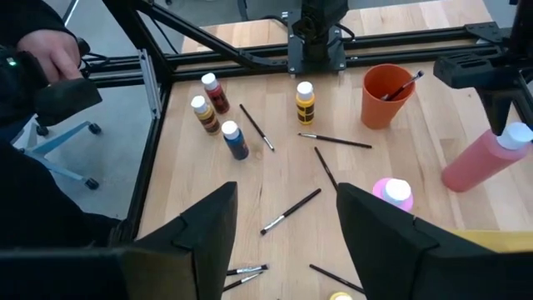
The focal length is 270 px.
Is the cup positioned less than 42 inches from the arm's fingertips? yes
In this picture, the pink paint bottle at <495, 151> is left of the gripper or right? right
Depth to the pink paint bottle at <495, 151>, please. 13.4 inches
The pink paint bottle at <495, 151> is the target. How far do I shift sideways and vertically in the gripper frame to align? right by 11.1 inches / down by 2.7 inches
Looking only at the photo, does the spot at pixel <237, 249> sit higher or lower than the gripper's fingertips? lower
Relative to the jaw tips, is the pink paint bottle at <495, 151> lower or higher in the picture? higher
